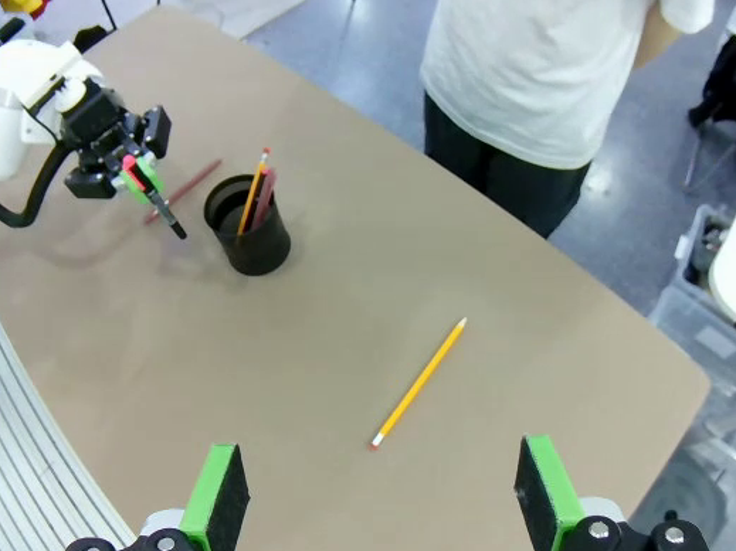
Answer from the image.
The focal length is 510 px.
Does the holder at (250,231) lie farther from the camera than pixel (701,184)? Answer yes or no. no
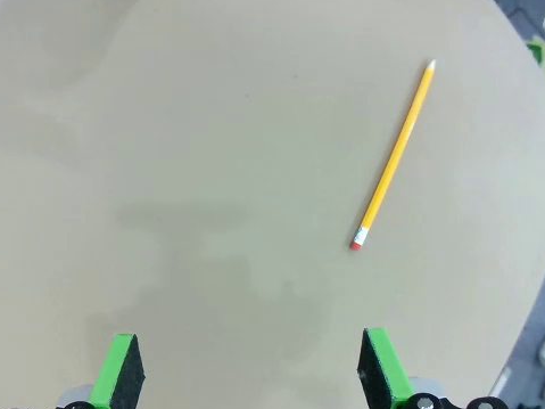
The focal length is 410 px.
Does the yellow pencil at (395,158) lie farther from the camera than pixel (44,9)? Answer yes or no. yes
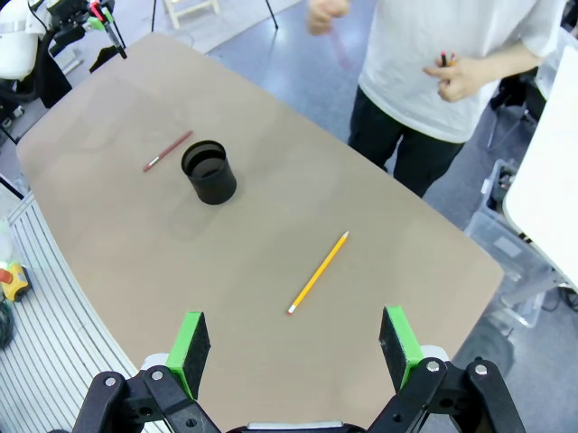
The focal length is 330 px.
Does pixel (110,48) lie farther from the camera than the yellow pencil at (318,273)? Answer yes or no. yes
